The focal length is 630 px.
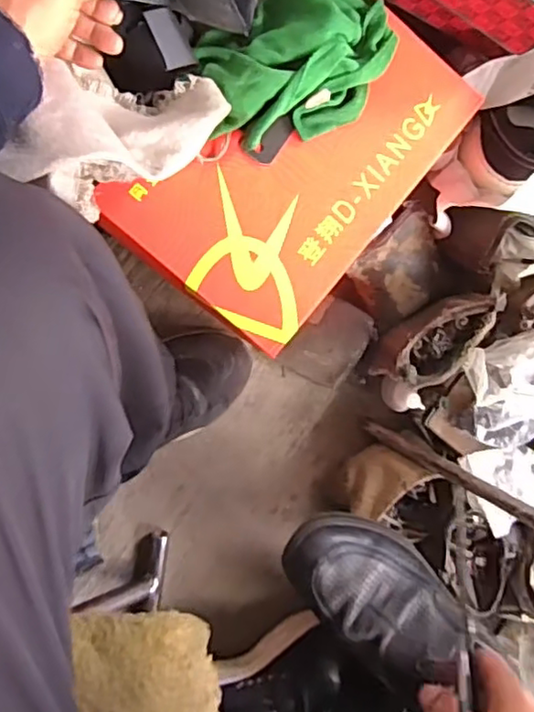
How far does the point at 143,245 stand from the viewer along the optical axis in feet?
1.786

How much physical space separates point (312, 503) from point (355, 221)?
1.060ft

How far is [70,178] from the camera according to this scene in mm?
415

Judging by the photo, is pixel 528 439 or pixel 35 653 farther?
pixel 528 439

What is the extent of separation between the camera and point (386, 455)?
69.5 centimetres

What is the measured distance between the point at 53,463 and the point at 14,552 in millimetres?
31

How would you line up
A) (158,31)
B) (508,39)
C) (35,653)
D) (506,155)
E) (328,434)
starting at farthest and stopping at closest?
1. (328,434)
2. (506,155)
3. (508,39)
4. (158,31)
5. (35,653)

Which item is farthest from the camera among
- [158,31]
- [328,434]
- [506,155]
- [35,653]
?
[328,434]

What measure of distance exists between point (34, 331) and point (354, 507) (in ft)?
1.762

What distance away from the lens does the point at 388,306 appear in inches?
25.88

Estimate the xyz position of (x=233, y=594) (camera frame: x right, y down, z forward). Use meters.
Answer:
(-0.034, 0.236, 0.735)

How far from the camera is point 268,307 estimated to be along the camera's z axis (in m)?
0.573

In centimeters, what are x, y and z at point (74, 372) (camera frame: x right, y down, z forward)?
(-7.1, 0.4, 24.1)

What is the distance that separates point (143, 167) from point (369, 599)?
43.6 centimetres

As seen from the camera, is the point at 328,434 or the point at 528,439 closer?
the point at 528,439

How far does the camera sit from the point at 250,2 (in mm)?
481

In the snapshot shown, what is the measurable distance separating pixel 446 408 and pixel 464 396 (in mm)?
25

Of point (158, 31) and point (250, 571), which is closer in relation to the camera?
point (158, 31)

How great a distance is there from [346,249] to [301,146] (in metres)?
0.104

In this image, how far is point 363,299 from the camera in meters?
0.661

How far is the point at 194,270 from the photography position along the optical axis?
0.554 m

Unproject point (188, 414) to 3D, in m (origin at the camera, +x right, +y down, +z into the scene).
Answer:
(-0.073, 0.047, 0.622)

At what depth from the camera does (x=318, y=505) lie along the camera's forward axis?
0.741 meters
